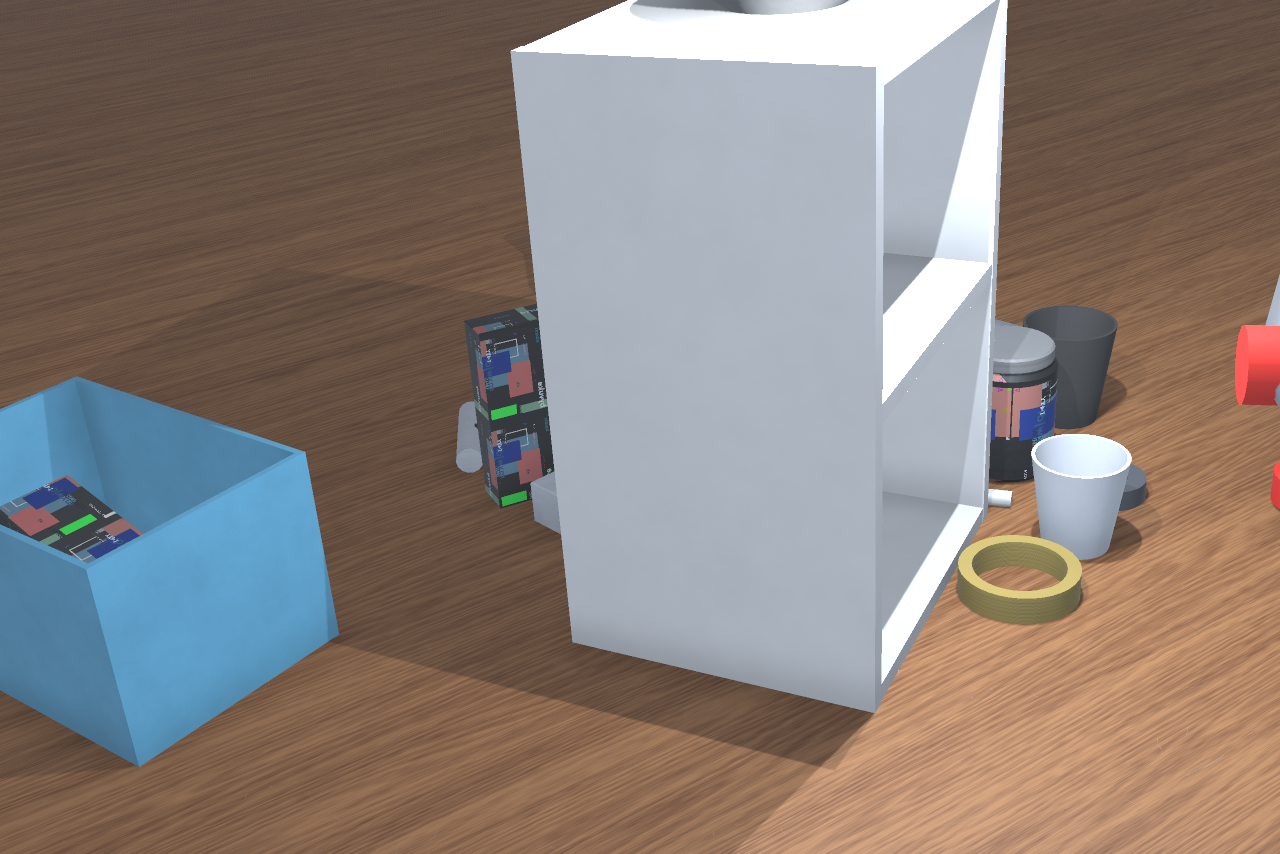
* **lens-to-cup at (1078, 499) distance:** 124 cm
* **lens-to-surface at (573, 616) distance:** 120 cm
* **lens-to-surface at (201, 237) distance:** 222 cm
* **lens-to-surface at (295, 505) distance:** 118 cm
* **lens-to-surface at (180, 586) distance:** 110 cm
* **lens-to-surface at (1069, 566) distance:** 122 cm
